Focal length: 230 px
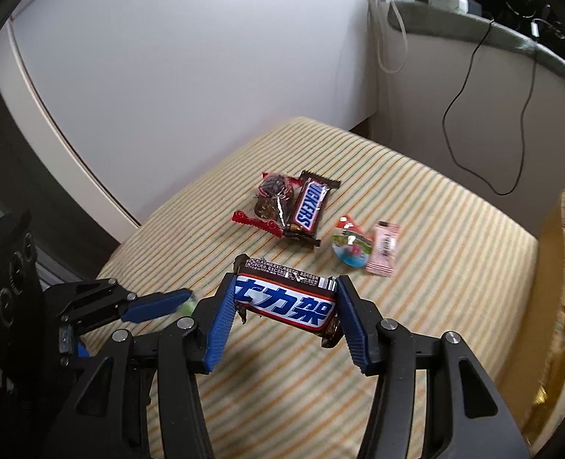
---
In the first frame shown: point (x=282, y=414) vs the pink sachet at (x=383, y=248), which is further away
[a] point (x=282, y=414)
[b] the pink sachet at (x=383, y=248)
[b] the pink sachet at (x=383, y=248)

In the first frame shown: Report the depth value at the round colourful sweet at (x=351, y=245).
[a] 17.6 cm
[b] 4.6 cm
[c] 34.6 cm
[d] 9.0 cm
[a] 17.6 cm

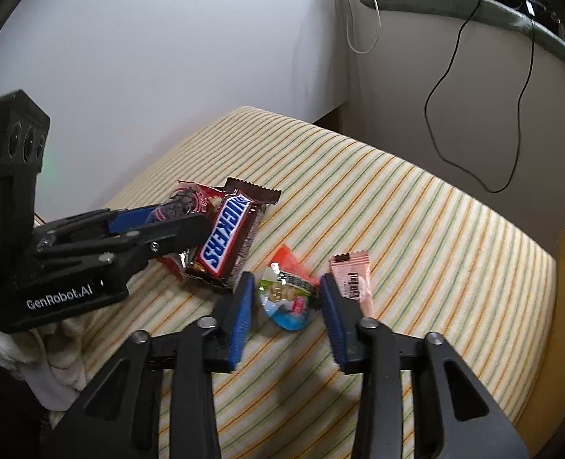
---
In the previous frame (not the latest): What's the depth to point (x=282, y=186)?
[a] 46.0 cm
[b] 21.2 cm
[b] 21.2 cm

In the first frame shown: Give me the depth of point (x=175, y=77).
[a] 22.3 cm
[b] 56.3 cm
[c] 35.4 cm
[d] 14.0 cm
[a] 22.3 cm

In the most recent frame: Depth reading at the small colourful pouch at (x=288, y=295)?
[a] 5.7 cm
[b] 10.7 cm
[b] 10.7 cm

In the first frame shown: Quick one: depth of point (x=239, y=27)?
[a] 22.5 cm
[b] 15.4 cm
[a] 22.5 cm

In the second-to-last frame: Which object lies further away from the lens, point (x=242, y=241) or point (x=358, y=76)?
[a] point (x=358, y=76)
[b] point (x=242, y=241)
[a] point (x=358, y=76)

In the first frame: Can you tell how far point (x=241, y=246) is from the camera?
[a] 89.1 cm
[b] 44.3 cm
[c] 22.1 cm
[c] 22.1 cm

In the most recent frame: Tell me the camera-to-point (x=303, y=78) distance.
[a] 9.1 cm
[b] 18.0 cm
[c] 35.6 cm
[c] 35.6 cm

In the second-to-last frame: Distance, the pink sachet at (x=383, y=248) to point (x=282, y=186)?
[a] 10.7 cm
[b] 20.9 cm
[a] 10.7 cm

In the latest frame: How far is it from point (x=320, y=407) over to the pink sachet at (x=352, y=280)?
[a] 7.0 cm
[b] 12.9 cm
[a] 7.0 cm

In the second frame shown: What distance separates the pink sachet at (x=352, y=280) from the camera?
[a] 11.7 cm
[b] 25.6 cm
[a] 11.7 cm

